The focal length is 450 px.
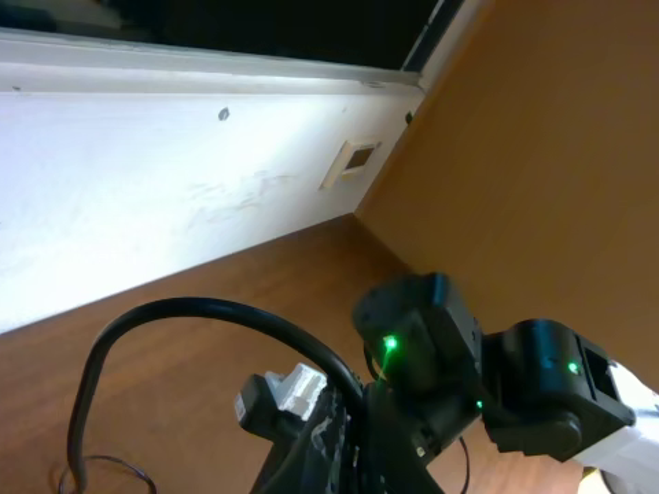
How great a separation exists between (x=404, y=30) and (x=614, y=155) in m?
0.511

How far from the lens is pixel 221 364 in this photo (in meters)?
0.721

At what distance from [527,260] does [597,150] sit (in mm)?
267

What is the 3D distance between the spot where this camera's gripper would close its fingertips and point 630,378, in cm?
29.3

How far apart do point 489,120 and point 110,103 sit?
29.52 inches

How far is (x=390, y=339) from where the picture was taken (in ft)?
0.902

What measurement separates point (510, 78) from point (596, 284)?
46.4 centimetres

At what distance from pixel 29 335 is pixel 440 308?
0.601 metres

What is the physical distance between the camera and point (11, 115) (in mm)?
423

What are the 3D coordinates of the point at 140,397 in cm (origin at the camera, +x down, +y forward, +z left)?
(20.7, 63.2, 25.8)

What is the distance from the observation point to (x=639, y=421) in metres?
0.268

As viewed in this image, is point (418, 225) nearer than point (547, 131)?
No

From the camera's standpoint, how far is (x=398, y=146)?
1.098 meters

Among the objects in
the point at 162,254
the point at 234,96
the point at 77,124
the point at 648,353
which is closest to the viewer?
the point at 77,124

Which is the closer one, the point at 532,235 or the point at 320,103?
the point at 320,103

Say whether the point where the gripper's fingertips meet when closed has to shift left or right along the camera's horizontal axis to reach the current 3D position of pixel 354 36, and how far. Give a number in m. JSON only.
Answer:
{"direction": "right", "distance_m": 0.044}

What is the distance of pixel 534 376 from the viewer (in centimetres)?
27.0

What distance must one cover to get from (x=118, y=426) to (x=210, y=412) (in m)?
0.119

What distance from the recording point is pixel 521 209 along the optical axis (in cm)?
93.8

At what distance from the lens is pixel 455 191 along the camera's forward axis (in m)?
1.028

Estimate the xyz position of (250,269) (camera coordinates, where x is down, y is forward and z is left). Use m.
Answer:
(0.045, 0.902, 0.155)

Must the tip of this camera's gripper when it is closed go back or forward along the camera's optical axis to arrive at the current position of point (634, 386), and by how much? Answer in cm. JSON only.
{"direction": "forward", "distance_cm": 19.6}

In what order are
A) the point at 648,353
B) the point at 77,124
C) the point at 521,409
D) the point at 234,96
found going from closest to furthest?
the point at 521,409 < the point at 77,124 < the point at 234,96 < the point at 648,353

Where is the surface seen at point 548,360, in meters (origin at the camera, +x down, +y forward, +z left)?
(0.073, 0.276, -0.141)

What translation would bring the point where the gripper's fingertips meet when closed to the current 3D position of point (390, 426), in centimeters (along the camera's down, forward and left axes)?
(-0.4, -2.3, -0.3)

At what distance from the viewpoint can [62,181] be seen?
513mm
